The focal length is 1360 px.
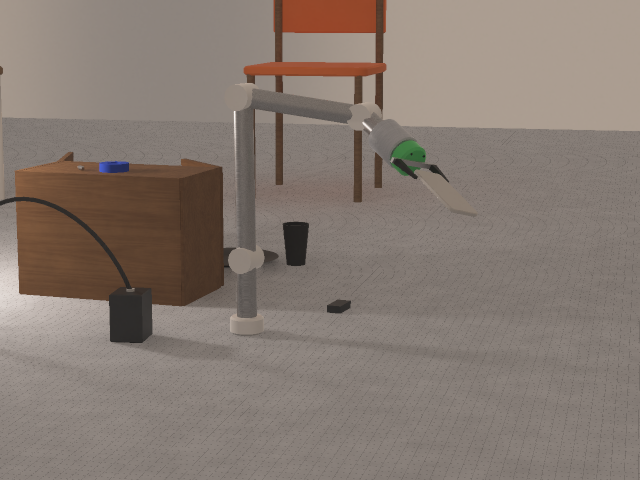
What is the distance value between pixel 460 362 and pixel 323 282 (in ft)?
2.62

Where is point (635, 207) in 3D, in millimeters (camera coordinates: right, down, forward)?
(1060, -109, 4578)

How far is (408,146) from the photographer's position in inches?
103.25

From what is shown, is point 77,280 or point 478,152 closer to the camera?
point 77,280

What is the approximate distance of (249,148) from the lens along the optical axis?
2750 millimetres

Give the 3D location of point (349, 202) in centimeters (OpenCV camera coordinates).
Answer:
(10.1, -12.9, 468.6)

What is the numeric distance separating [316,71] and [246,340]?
203.5 centimetres

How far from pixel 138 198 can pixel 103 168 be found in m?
0.13

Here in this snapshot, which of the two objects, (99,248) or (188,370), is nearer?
(188,370)

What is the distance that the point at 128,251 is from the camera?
309.1 cm

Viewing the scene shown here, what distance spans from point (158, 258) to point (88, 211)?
7.83 inches

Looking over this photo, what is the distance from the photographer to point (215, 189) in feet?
10.53

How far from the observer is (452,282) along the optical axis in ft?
10.96

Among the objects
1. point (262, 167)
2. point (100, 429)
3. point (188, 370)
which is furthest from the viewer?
point (262, 167)

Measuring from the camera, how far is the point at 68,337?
2785mm

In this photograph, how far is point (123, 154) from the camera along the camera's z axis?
6.17 metres

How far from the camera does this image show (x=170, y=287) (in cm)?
307.3

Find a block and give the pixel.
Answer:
[338, 306]
